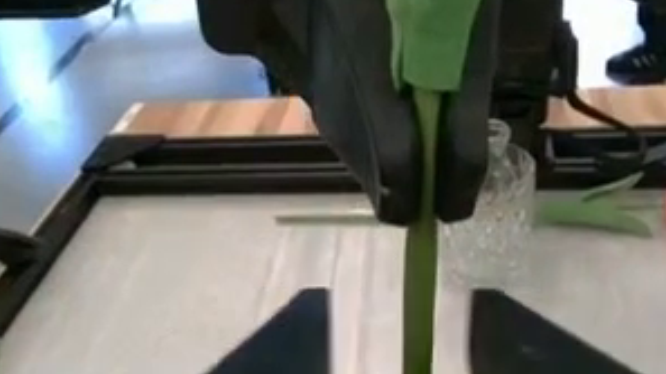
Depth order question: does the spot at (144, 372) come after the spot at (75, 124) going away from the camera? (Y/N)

N

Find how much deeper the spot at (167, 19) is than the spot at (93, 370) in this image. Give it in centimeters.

Around 304.4 centimetres

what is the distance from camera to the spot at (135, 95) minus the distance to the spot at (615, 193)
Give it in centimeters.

Around 227.1 centimetres

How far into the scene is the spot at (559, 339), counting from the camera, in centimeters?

Around 8.6 centimetres

